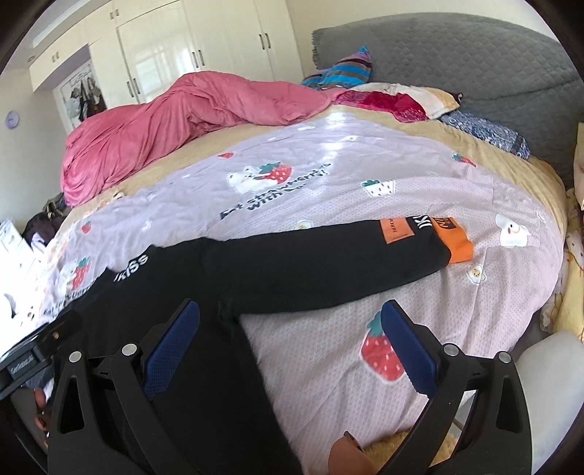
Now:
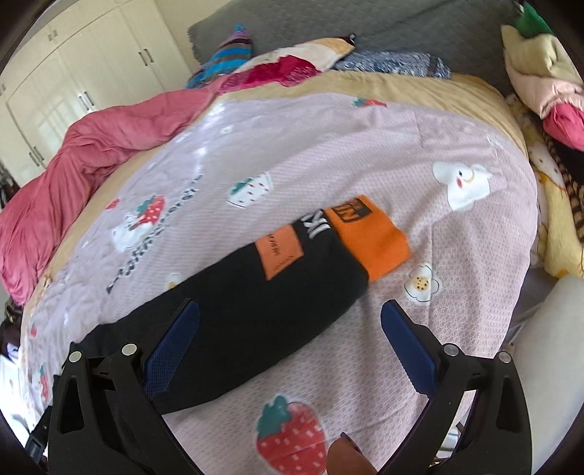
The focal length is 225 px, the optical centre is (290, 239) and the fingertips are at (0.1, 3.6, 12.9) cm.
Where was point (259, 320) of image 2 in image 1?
[378, 264]
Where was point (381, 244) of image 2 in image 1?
[459, 244]
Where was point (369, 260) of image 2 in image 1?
[451, 250]
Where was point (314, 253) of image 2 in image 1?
[420, 236]
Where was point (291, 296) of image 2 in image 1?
[402, 255]
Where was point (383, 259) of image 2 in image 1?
[459, 252]
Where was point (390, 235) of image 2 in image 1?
[465, 242]
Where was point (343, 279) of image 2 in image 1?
[435, 256]
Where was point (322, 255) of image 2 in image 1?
[425, 239]
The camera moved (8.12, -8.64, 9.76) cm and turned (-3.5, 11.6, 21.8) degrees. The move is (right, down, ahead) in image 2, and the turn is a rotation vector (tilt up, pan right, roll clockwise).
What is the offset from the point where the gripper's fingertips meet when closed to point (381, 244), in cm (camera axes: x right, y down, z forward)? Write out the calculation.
In image 1: (459, 244)
Lens distortion: too large to triangulate
Depth ≈ 17.2 cm
Right of the camera ≈ 7.4 cm
Down from the camera ≈ 0.4 cm
Offset = (right, down, depth) − fingertips = (7.4, 0.4, 17.2) − (0.1, 3.6, 12.9) = (7.3, -3.2, 4.3) cm
If I closed now, would that point be between the fingertips? no
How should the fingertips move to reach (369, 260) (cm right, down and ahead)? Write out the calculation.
In image 1: (451, 250)
Lens distortion: too large to triangulate
Depth ≈ 16.7 cm
Right of the camera ≈ 6.2 cm
Down from the camera ≈ 1.6 cm
Offset = (right, down, depth) − fingertips = (6.2, 1.6, 16.7) − (0.1, 3.6, 12.9) = (6.1, -2.0, 3.8) cm
If I closed now, would that point be between the fingertips? no
